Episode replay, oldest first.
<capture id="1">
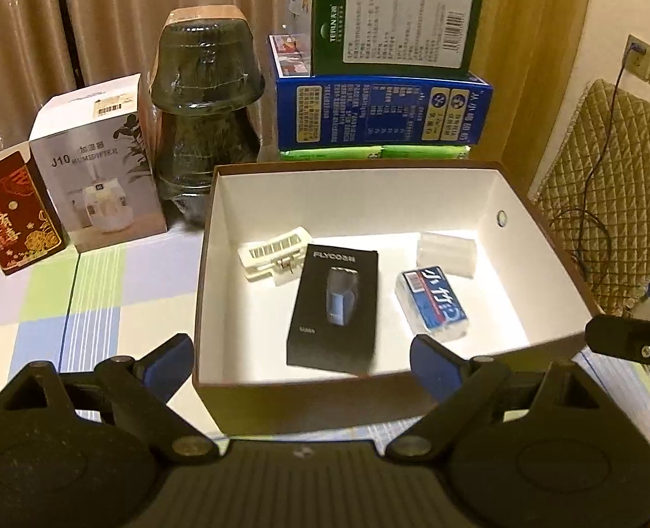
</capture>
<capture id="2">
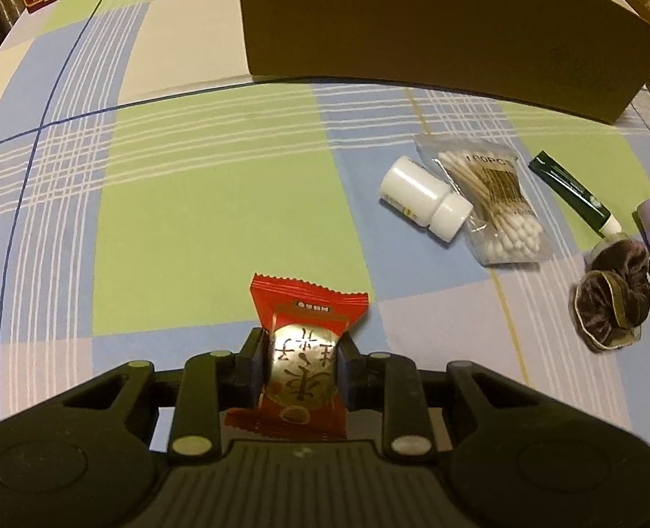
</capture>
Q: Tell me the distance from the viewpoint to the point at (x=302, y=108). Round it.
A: 9 in
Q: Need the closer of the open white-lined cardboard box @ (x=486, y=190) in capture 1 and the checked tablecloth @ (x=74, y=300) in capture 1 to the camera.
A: The checked tablecloth
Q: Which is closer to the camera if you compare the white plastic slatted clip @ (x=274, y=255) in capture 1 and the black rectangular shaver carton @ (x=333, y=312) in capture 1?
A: The black rectangular shaver carton
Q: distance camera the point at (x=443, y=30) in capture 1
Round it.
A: 14 in
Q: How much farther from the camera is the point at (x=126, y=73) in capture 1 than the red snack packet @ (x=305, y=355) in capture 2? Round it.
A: 37 in
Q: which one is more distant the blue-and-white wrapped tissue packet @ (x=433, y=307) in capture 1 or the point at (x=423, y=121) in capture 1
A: The point at (x=423, y=121) in capture 1
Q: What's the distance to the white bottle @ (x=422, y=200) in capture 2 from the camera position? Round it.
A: 7 in
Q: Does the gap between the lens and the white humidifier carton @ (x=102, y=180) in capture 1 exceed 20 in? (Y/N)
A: N
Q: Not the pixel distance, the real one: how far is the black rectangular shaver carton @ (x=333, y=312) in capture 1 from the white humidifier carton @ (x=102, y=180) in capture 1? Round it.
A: 12 in
